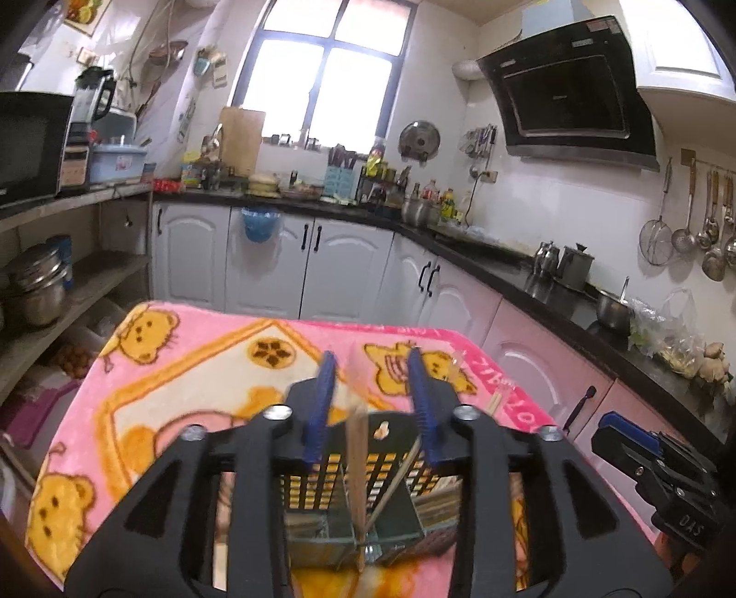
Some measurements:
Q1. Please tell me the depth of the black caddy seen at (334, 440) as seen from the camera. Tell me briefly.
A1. 184 millimeters from the camera.

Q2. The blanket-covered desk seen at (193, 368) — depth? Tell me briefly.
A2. Looks like 373 millimeters.

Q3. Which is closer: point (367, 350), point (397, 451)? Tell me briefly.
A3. Point (397, 451), I think.

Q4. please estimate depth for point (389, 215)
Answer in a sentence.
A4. Point (389, 215) sits about 1594 millimeters away.

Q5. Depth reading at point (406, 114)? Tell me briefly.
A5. Estimated at 1707 millimeters.

